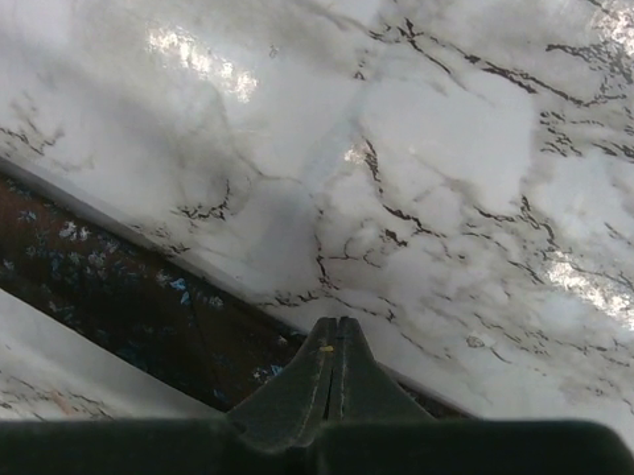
Relative to the camera, the point at (378, 90) sits at a depth of 12.1 cm.
In this photo, of the point at (278, 259) and the point at (543, 102), the one closer to the camera is the point at (543, 102).
In this image, the depth of the point at (241, 87) is roughly 13.2 cm.
